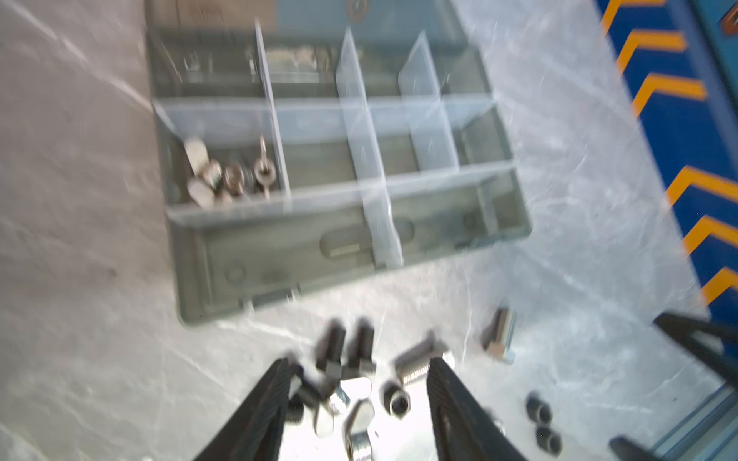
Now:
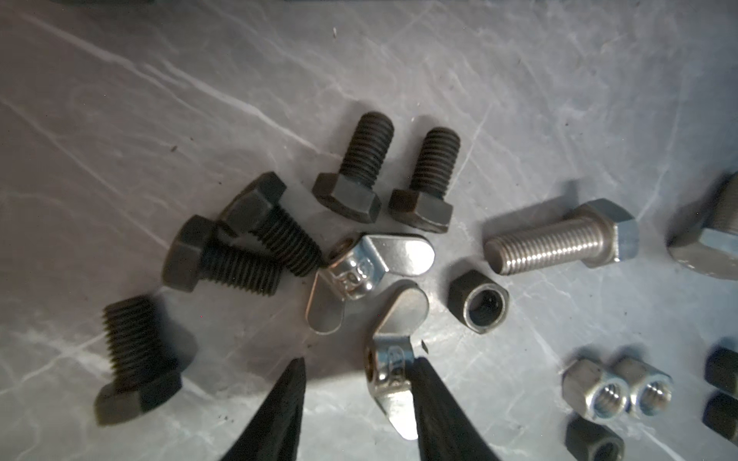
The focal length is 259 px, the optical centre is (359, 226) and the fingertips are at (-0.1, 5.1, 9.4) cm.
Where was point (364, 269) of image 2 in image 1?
[341, 399]
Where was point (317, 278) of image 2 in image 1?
[320, 408]
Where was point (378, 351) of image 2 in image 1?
[353, 443]
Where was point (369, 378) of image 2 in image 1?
[349, 458]
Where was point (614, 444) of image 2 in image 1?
out of view
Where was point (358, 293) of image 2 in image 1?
[339, 412]
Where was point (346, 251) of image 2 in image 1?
[331, 393]
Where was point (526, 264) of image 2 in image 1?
[414, 379]
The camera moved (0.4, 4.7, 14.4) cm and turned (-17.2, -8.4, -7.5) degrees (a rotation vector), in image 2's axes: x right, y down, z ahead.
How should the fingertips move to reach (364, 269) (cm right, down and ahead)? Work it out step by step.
Same point in image 1: (341, 399)
Lens distortion: small, but non-square pixels can throw off triangulation
Depth by eye: about 9.1 cm
Right of the camera = (x - centre x) * depth / focal length = (364 - 359) * 9.1 / 259 = 0.2 cm
Down from the camera = (y - centre y) * depth / focal length = (269 - 226) * 9.1 / 259 = 1.5 cm
From the fingertips = (right, down, depth) - fingertips = (0.2, 1.5, 9.1) - (-0.1, 5.1, 9.4) = (0.3, -3.6, -0.3) cm
Between the fingers? no
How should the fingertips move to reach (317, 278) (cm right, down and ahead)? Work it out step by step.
Same point in image 1: (320, 408)
Lens distortion: small, but non-square pixels can throw off triangulation
Depth by eye: about 9.7 cm
Right of the camera = (x - centre x) * depth / focal length = (317 - 359) * 9.7 / 259 = -1.6 cm
Down from the camera = (y - centre y) * depth / focal length = (278 - 226) * 9.7 / 259 = 1.9 cm
From the fingertips = (right, down, depth) - fingertips = (-1.6, 1.9, 9.7) - (-0.1, 5.1, 9.4) = (-1.5, -3.2, 0.3) cm
Between the fingers? no
